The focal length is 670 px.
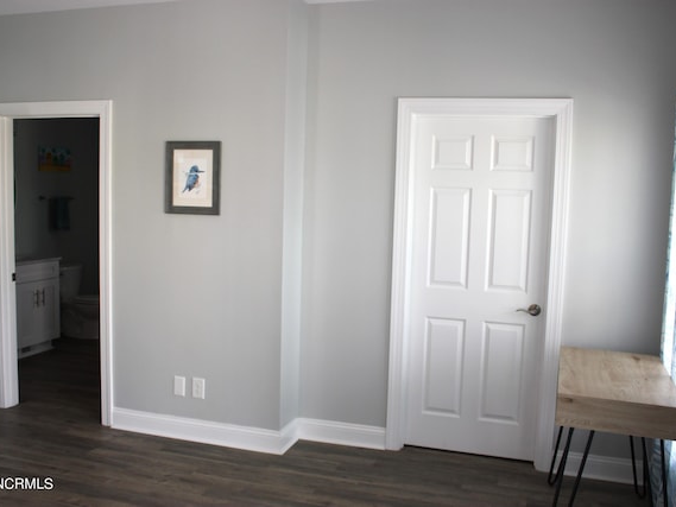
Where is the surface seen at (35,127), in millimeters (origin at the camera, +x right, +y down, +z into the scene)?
(-2990, -1243, 6556)

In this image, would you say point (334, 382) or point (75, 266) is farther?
point (75, 266)

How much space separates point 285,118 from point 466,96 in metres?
1.03

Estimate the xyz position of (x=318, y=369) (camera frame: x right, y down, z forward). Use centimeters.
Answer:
(-12, 72, 416)

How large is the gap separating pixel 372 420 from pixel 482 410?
0.66 metres

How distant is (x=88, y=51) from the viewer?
4185 mm

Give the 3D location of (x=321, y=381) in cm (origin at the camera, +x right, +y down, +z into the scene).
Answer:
(-10, 80, 417)

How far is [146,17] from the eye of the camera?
4040 millimetres

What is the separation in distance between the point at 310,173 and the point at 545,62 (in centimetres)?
147

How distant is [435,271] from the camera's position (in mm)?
3997

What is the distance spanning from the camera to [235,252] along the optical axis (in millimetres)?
3959

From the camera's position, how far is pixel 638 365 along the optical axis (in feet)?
10.8

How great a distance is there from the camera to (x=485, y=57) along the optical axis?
3.75 meters

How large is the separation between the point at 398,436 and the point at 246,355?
1.04 metres

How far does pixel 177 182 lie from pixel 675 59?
2.83 metres

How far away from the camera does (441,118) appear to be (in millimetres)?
3890

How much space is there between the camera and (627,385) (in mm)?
2910

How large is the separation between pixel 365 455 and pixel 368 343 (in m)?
0.66

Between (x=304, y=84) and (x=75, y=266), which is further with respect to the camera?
(x=75, y=266)

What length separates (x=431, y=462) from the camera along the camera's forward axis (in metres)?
3.88

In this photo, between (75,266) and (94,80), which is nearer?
(94,80)
